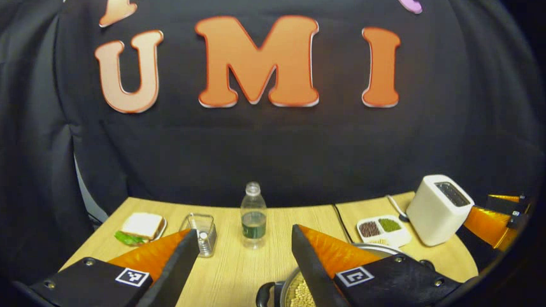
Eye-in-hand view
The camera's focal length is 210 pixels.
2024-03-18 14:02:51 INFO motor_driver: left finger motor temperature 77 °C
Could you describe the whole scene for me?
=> Large orange letters hang on a dark fabric backdrop behind a pale wooden table. On the table are a clear bottle, what looks like a sandwich, a small see-through container, a white divided dish, a white box-shaped container and a pot of pale yellowish grains. The black and orange fingers of a gripper come in from the bottom of the view.
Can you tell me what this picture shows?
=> A two-fingered gripper with orange and black parts reaches toward a light wooden table holding food items and containers in front of a dark curtain.
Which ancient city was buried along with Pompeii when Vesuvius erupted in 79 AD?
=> Herculaneum
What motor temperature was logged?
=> 77 °C
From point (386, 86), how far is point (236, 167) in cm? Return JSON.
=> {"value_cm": 64.3}
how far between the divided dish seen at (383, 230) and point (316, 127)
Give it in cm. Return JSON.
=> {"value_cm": 43.8}
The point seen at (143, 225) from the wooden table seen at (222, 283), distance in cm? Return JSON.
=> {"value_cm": 32.2}
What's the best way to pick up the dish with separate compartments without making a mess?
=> Keep it level and lift gently.
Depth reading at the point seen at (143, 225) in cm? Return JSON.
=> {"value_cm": 50.8}
